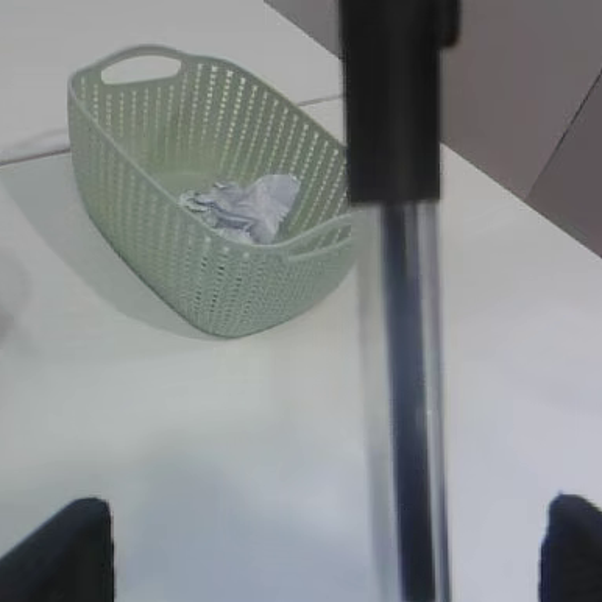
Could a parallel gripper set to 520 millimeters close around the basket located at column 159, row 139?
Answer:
Yes.
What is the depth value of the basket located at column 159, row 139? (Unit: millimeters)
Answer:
605 millimeters.
